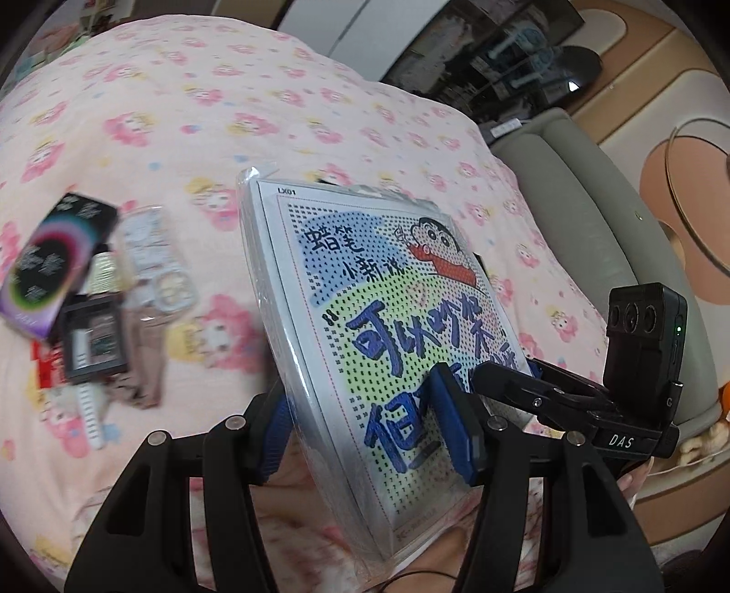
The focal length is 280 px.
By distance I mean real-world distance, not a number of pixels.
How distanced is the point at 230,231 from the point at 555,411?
0.371 metres

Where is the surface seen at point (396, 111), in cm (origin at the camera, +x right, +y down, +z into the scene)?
(11.9, -66.0, 83.5)

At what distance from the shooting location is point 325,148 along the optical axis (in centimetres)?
50.8

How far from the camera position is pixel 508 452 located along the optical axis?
6.2cm

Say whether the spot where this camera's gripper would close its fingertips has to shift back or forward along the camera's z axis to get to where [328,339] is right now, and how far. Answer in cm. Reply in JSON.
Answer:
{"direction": "back", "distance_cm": 2.5}

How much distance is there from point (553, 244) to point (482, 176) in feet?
1.278

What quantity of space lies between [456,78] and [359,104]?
1.378 meters

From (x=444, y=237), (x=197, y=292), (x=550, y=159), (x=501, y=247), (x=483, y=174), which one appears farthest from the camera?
(x=550, y=159)

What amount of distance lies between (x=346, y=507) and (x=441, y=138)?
3.562ft

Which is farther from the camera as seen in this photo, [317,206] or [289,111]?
[289,111]

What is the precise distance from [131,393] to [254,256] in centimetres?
20.1

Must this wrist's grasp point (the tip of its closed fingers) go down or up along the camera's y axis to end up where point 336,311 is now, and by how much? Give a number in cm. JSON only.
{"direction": "up", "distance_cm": 2.9}

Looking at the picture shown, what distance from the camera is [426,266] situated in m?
0.158

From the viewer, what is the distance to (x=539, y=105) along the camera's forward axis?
148.3 cm

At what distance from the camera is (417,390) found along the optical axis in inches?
4.62

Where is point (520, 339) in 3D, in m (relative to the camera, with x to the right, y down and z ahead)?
(0.349, 0.093, 0.547)

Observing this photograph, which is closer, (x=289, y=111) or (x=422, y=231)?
(x=422, y=231)

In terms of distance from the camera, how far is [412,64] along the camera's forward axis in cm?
137.0

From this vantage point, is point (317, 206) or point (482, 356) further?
point (482, 356)

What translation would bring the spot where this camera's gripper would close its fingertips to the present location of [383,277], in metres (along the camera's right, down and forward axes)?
(0.010, -0.045, 0.005)

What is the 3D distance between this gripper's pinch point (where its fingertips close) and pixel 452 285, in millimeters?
78

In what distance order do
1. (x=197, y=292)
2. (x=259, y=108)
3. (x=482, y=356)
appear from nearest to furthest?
1. (x=482, y=356)
2. (x=197, y=292)
3. (x=259, y=108)

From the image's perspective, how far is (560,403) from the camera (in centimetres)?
10.7

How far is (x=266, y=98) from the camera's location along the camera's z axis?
1.599ft

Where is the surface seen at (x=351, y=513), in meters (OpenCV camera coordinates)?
(-0.004, 0.082, 0.083)

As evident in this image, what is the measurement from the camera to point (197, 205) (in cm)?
31.0

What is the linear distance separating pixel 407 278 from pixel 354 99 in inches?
31.99
